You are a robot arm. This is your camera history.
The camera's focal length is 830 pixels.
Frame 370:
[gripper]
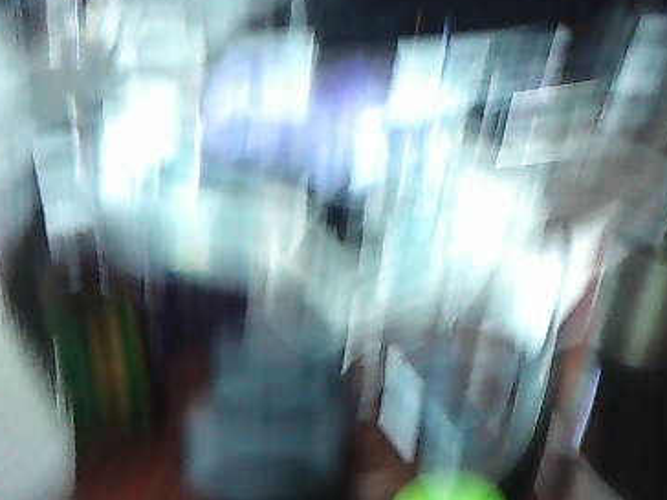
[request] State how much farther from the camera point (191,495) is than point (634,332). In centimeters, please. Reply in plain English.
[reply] Point (191,495) is farther by 12.0 cm.
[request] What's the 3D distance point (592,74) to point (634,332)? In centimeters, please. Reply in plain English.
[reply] roughly 72.7 cm
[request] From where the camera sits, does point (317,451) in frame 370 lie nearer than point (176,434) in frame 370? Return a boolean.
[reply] True
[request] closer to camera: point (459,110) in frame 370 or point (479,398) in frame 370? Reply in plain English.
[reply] Closer: point (479,398) in frame 370
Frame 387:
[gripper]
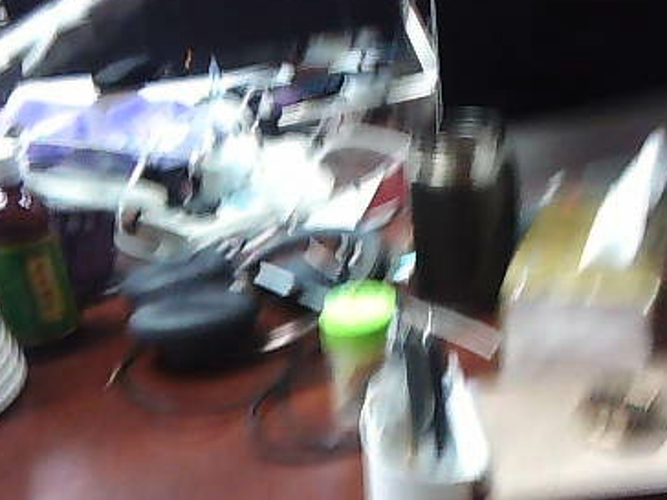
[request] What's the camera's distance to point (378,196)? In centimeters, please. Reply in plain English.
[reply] Looks like 96.4 cm.
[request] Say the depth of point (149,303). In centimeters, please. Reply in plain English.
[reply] Roughly 68.1 cm from the viewpoint.
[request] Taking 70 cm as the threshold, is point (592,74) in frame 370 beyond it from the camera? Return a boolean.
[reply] True
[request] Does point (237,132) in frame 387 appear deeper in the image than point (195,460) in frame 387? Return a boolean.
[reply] True
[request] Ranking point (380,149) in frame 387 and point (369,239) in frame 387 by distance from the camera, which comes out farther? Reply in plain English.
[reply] Point (380,149) in frame 387 is further away.
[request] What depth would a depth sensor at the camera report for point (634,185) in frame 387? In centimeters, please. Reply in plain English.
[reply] Approximately 56.4 cm.
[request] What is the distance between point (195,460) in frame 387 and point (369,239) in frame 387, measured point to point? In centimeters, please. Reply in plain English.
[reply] 26.8 cm or so.
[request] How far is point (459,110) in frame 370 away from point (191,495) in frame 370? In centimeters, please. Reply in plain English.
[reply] About 56.0 cm apart.
